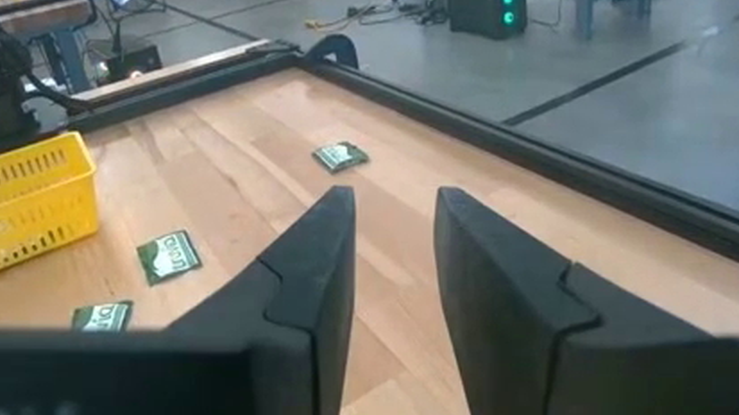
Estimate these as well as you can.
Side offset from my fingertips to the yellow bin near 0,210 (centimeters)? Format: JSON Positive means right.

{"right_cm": -26.0}

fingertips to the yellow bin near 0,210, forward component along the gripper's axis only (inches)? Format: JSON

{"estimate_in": 10.9}

